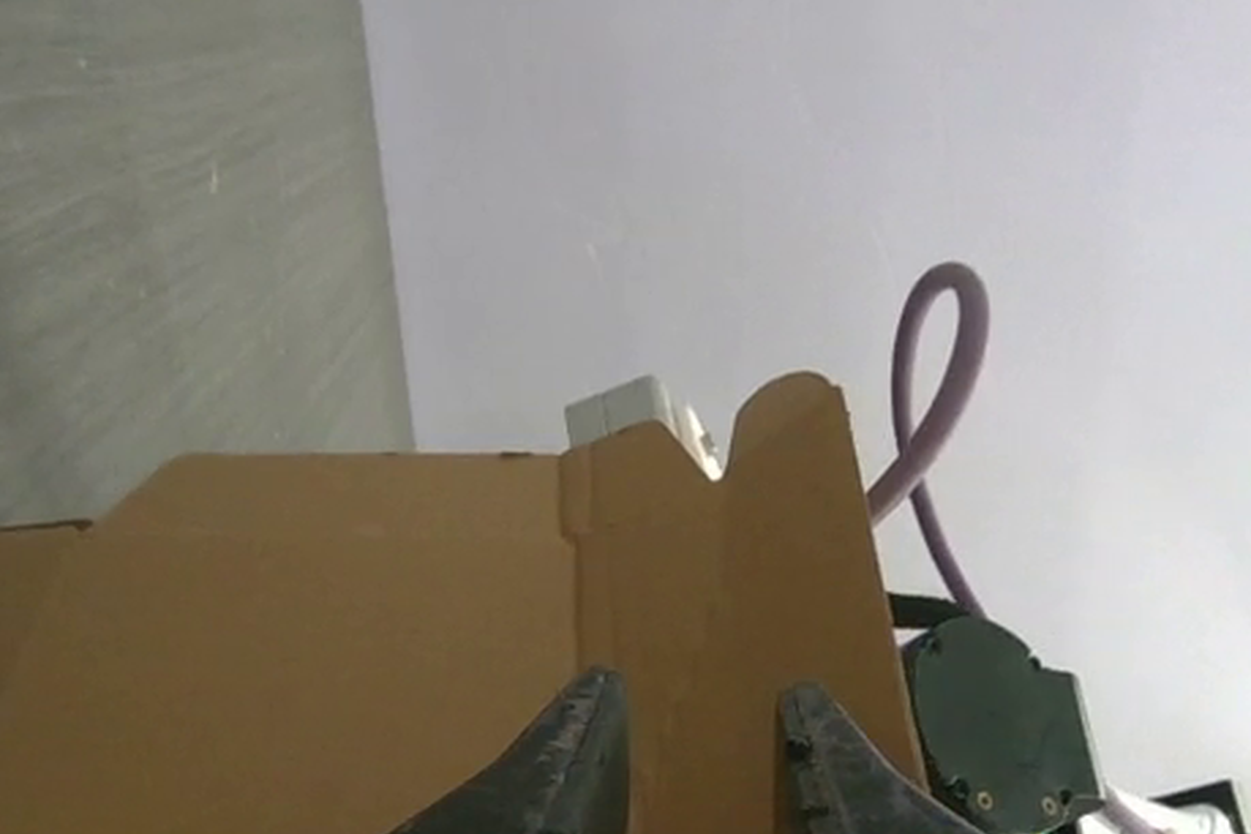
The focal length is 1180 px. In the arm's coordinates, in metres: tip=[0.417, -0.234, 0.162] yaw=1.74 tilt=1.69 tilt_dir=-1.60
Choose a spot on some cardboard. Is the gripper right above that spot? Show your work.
Cardboard: at (181, 690)
Going straight down, the gripper lands: left of the image
Gap right in the image ≈ -0.030 m, after correcting for the viewing angle (in raw pixels, the point is right of the landing spot)
Gap up in the image ≈ 0.049 m
Image right, in the arm's axes = (cos(yaw), sin(yaw)) = (cos(1.74), sin(1.74)) = (-0.168, 0.986)
Image up, in the arm's axes = (-sin(yaw), cos(yaw)) = (-0.986, -0.168)
Move = gap right × image right + gap up × image up = -0.030 × (-0.168, 0.986) + 0.049 × (-0.986, -0.168) = (-0.043, -0.038) m
New position = tip + move = (0.417, -0.234) + (-0.043, -0.038) = (0.374, -0.272) m
Length of the move = √((-0.043)² + (-0.038)²) = 0.057 m
Lined up (within 0.02 m)? 0.057 ≥ 0.02, so no
